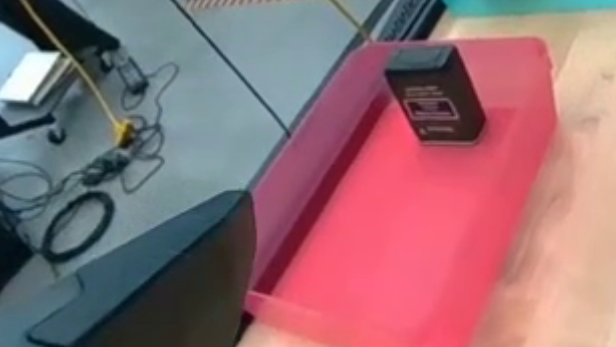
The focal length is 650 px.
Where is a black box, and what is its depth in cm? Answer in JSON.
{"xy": [428, 75], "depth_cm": 49.8}
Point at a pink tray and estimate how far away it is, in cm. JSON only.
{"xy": [388, 211], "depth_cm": 51.5}
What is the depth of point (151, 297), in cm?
7.5
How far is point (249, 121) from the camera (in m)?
2.403
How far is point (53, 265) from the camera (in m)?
2.198
